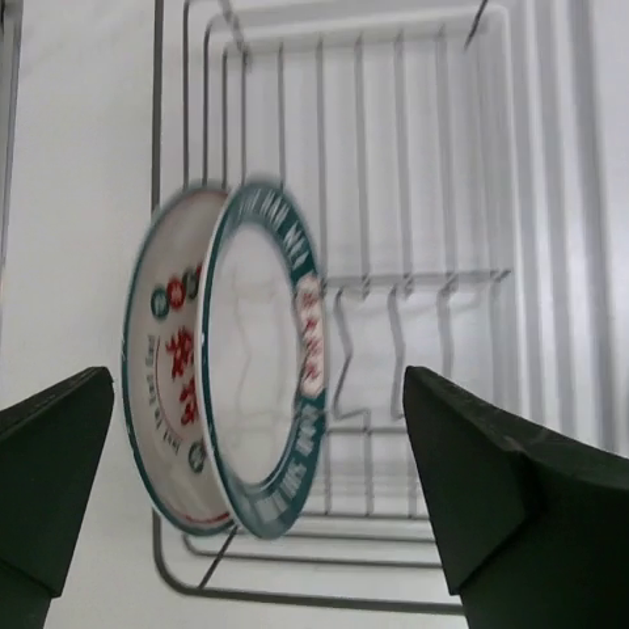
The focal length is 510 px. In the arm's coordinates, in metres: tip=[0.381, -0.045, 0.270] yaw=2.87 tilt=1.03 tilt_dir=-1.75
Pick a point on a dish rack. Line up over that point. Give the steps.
Dish rack: pixel (437, 157)
Spot straight below the gripper: (317, 384)
Offset right in the picture ≈ 0.096 m
Offset up in the picture ≈ 0.173 m
Picture right, in the arm's axes = (cos(yaw), sin(yaw)) = (cos(2.87), sin(2.87)) = (-0.963, 0.268)
Picture up, in the arm's axes = (-sin(yaw), cos(yaw)) = (-0.268, -0.963)
Move = offset right × picture right + offset up × picture up = 0.096 × (-0.963, 0.268) + 0.173 × (-0.268, -0.963) = (-0.139, -0.141) m
Target = tip + move = (0.381, -0.045) + (-0.139, -0.141) = (0.242, -0.186) m
Distance to move = √((-0.139)² + (-0.141)²) = 0.198 m
Lined up before moving (within 0.02 m)? 0.198 ≥ 0.02, so no
